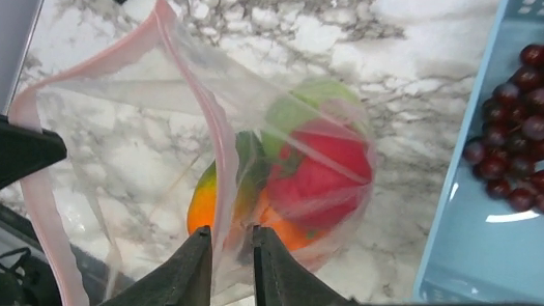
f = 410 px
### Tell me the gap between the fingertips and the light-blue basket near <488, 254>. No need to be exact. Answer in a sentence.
The straight-line distance between the gripper tips and the light-blue basket near <488, 254> is 13 in.

